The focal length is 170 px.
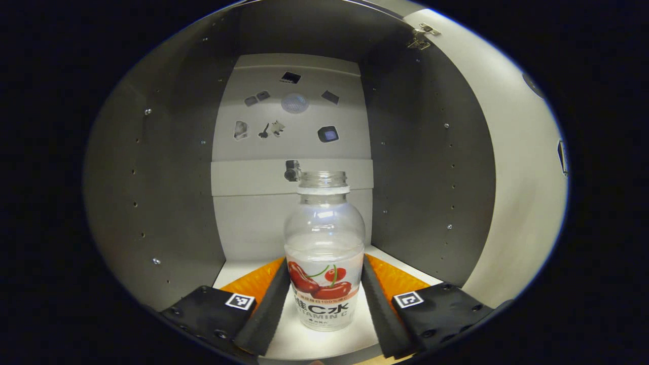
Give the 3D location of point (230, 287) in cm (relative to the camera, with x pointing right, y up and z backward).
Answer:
(-6.4, -8.1, -7.6)

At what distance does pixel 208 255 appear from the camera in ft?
0.68

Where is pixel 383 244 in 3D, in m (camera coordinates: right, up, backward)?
(0.142, -0.161, -0.338)

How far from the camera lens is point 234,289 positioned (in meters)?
0.07

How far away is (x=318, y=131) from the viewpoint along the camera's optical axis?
35.4cm

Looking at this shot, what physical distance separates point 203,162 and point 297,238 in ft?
0.83

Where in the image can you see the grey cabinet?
(152, 177)

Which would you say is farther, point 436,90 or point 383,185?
point 383,185

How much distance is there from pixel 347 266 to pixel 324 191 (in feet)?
0.20

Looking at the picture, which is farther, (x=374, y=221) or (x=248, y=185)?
(x=374, y=221)

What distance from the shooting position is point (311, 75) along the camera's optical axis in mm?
349

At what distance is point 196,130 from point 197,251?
8.75 inches

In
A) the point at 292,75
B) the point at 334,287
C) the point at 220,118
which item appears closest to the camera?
the point at 334,287

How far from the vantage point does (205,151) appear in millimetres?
243

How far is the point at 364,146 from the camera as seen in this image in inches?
15.13

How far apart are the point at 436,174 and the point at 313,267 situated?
22.8 cm

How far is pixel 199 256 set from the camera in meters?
0.17

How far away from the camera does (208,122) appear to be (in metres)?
0.23
